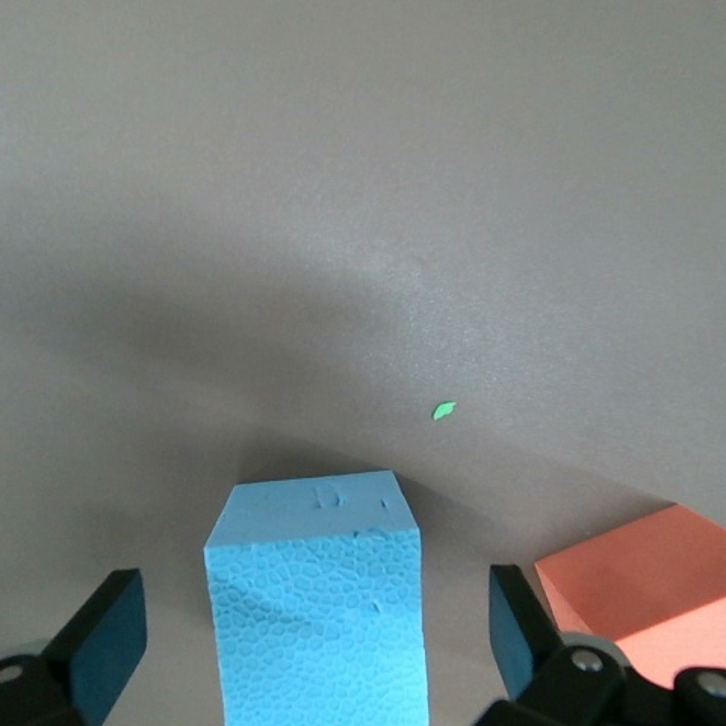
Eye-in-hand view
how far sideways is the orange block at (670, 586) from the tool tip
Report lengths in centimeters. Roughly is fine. 11 centimeters to the right
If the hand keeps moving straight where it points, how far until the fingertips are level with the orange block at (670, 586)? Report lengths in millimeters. about 13 millimeters
